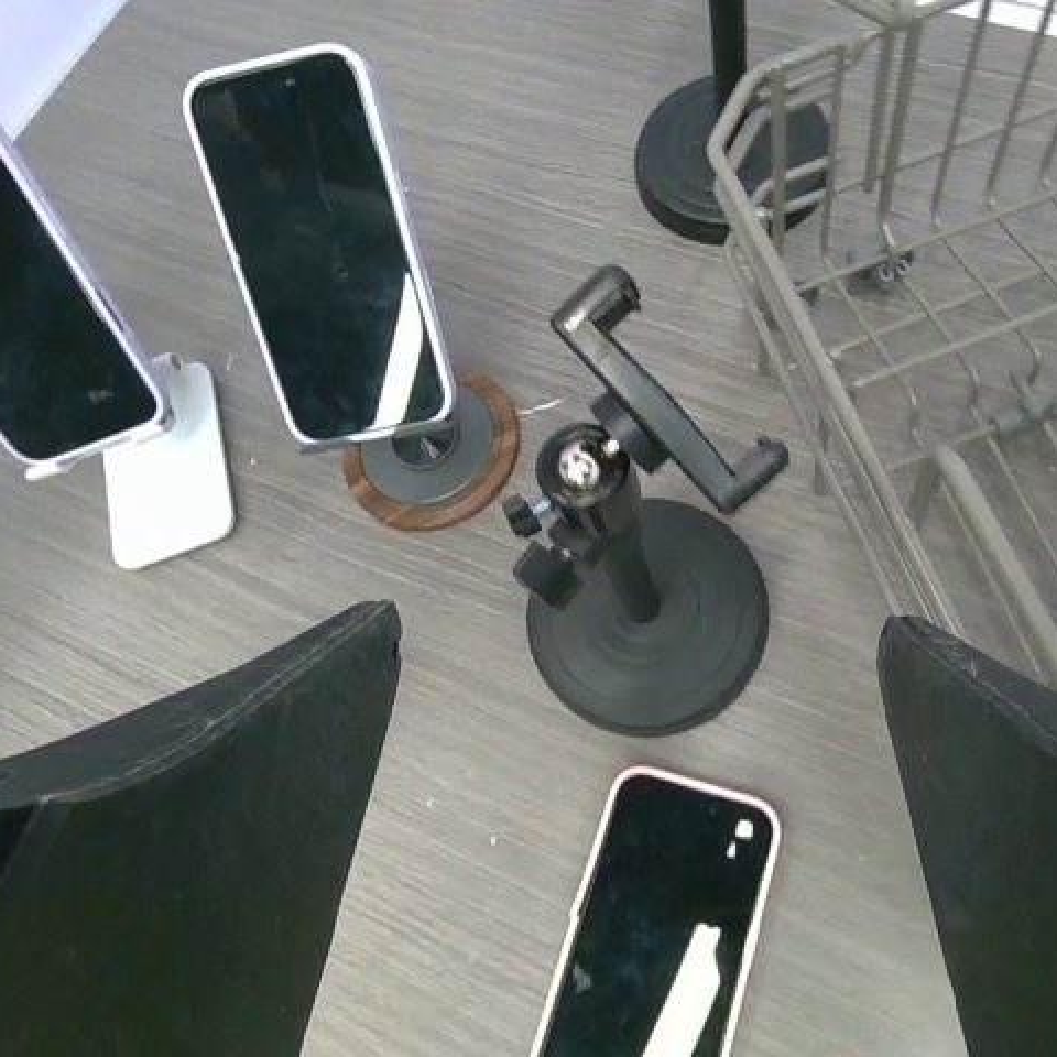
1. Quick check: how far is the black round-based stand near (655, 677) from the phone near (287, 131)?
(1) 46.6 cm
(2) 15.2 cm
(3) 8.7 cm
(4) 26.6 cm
(4)
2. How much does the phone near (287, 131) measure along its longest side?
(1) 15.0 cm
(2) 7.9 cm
(1)
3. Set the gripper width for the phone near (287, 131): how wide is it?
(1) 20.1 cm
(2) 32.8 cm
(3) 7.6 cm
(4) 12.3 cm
(3)
